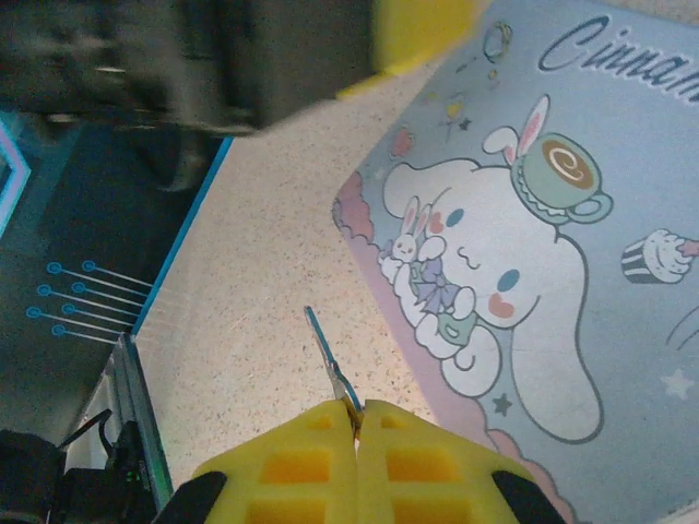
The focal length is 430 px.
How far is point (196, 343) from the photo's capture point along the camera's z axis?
18.40 inches

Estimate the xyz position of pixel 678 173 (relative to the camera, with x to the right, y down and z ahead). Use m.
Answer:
(0.082, -0.023, 0.105)

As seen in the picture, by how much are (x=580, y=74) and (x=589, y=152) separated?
0.03 m

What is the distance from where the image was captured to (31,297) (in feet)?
2.00

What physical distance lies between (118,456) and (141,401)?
67mm

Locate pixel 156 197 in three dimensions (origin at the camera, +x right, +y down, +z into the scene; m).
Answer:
(-0.300, -0.107, 0.657)

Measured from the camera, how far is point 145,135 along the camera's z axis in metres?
0.62

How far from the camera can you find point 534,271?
0.411ft

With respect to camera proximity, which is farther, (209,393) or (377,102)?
(209,393)

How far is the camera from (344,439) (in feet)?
0.24

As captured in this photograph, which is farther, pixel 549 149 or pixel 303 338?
pixel 303 338

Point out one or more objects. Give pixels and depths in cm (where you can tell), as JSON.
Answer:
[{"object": "pale-blue cartoon box", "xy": [524, 251], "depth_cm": 13.0}, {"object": "key", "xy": [329, 354]}]

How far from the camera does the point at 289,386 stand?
317 mm

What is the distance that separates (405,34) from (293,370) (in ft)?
0.84

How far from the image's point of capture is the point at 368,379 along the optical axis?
262 mm

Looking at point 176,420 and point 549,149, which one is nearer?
point 549,149

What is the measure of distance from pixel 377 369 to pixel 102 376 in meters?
0.61

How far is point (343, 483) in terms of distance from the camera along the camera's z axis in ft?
0.20
